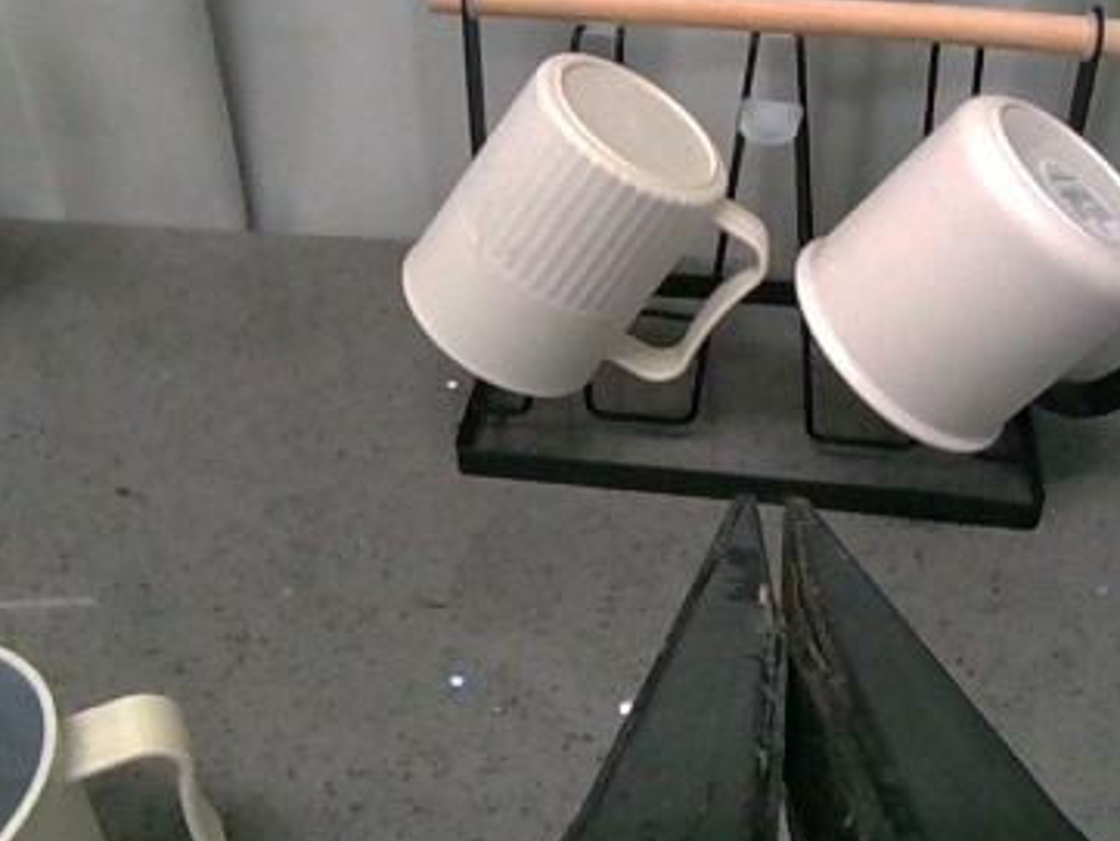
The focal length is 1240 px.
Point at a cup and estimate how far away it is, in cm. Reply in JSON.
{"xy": [597, 181], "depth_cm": 39.0}
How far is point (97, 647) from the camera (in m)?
0.417
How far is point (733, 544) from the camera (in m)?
0.091
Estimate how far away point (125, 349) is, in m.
0.555
